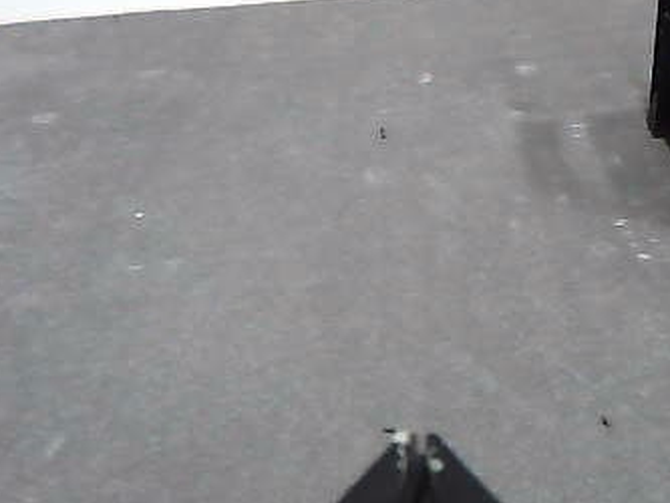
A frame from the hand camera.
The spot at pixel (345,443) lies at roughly 12.1 in from the camera.
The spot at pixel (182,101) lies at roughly 23.1 in from the camera.
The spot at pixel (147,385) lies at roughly 13.6 in from the camera.
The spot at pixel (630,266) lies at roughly 14.8 in from the camera.
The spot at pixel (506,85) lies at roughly 21.9 in from the camera.
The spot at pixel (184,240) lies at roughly 17.2 in from the camera.
